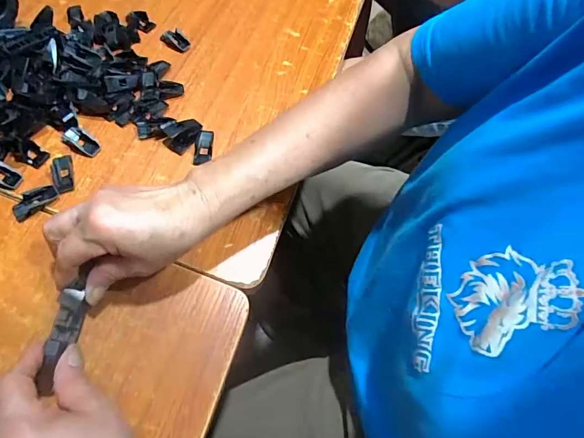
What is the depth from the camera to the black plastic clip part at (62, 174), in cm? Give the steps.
Opposite edges: (59, 156), (64, 193)
True span across the line of sight ≈ 3.7 cm
Span in the image = √((64 - 59)² + (193 - 156)²) = 37 px
Focal length ≈ 390 px
Depth = focal length × true span / span in the image = 390 × 3.7 / 37 = 39.0 cm
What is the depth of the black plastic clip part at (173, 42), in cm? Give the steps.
Opposite edges: (164, 32), (188, 50)
True span across the line of sight ≈ 3.8 cm
Span in the image = √((188 - 164)² + (50 - 32)²) = 30 px
Depth = focal length × true span / span in the image = 390 × 3.8 / 30 = 49.4 cm
